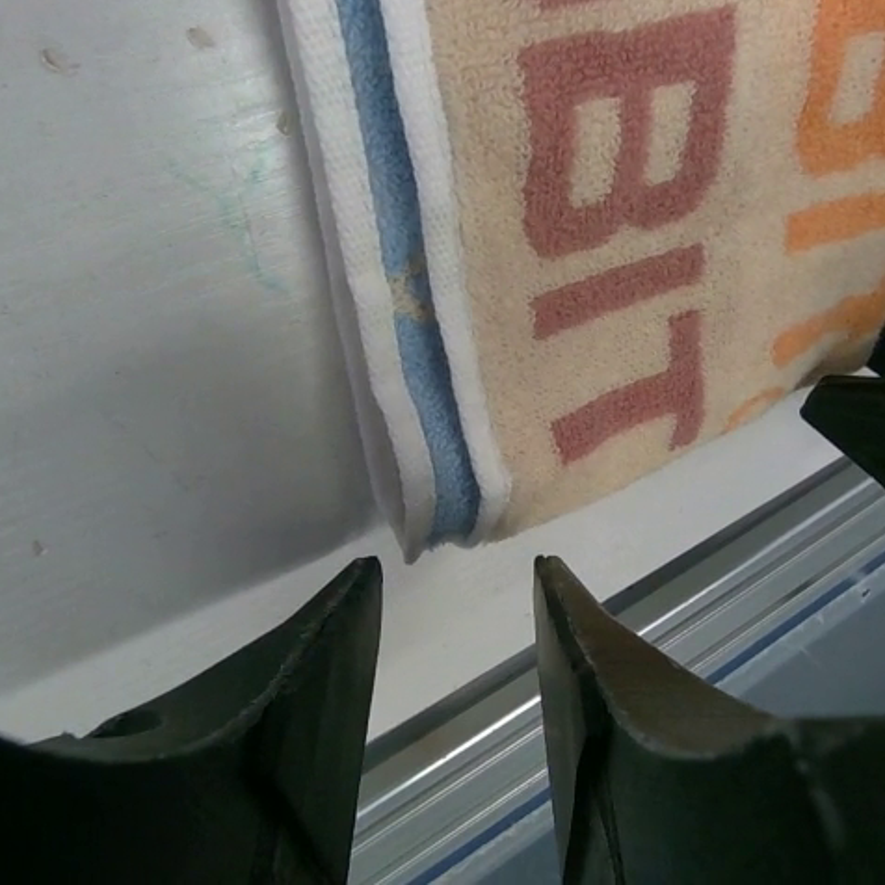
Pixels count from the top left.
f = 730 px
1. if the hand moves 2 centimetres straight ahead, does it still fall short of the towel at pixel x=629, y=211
Yes
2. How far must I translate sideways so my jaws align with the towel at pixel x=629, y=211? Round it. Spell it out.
Right: three centimetres
